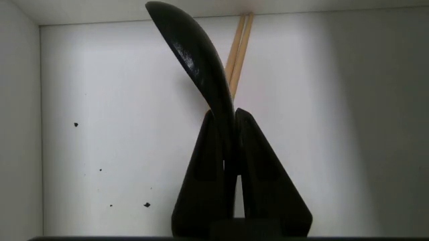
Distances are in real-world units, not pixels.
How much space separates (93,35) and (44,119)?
8.0 cm

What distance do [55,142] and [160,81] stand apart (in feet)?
0.311

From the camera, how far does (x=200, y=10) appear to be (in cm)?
18.1

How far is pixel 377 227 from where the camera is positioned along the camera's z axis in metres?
0.176

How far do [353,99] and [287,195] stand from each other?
16.3 centimetres

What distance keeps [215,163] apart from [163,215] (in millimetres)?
106

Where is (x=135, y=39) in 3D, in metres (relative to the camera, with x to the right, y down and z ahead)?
(-0.067, -0.070, 0.183)

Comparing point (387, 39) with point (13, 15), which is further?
point (387, 39)

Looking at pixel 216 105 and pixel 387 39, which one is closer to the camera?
pixel 216 105

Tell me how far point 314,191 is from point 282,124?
61 mm

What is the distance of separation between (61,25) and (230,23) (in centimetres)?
14.5

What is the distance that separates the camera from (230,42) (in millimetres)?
191

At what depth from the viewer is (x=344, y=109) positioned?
19.0 cm

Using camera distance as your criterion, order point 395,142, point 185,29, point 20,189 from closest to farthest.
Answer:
point 185,29
point 20,189
point 395,142

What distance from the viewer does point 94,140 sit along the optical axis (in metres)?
0.169

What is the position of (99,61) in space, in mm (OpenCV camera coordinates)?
(-96, -50, 179)

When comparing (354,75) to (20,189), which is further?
(354,75)

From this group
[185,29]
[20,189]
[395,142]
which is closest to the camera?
[185,29]

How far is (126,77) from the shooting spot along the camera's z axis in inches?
7.03

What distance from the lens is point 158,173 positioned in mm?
168

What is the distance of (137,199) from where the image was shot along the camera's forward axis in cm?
16.4

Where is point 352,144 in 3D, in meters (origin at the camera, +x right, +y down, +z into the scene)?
(0.120, 0.020, 0.186)

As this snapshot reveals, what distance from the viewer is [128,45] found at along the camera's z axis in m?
0.182
